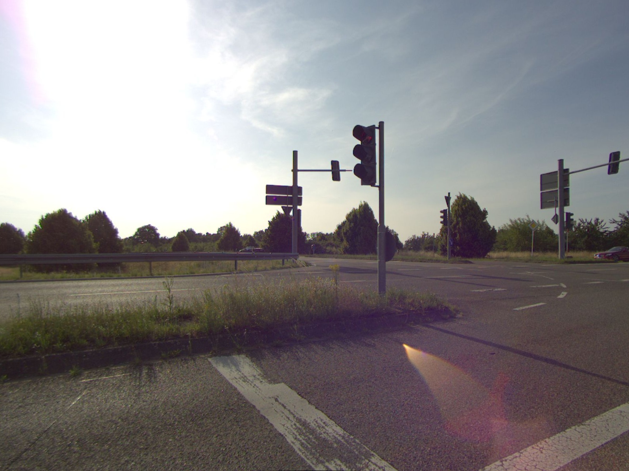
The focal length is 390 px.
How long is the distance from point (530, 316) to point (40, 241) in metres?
41.1

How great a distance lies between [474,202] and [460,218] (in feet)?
9.19

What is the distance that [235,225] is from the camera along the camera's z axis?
77310 millimetres

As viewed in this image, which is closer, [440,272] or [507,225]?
[440,272]

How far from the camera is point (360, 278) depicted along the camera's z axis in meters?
13.6

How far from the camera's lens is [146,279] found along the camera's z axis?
1193 centimetres

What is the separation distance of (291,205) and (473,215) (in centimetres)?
2884

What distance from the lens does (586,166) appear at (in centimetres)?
2703

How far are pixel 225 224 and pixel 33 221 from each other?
41317mm

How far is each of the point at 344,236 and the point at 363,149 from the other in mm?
48923

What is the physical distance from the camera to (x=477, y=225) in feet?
147

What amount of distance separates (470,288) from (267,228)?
55.6m

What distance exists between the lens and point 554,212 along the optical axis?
2934 cm

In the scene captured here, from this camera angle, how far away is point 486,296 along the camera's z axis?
9.63m

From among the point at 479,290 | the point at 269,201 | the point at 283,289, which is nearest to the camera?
the point at 283,289

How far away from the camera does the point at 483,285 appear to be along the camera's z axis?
12.1 meters

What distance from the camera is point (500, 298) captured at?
9492mm

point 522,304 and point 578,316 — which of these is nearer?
point 578,316

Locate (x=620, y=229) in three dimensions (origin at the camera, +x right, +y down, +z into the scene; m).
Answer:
(52.56, -0.96, 66.54)

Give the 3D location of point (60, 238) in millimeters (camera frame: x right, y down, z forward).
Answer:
(-24603, 324, 37509)

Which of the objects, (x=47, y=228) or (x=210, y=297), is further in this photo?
(x=47, y=228)

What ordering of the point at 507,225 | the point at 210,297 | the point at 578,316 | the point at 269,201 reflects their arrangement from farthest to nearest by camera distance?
the point at 507,225 → the point at 269,201 → the point at 578,316 → the point at 210,297

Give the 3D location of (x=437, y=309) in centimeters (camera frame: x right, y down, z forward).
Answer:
(237, 136, 745)
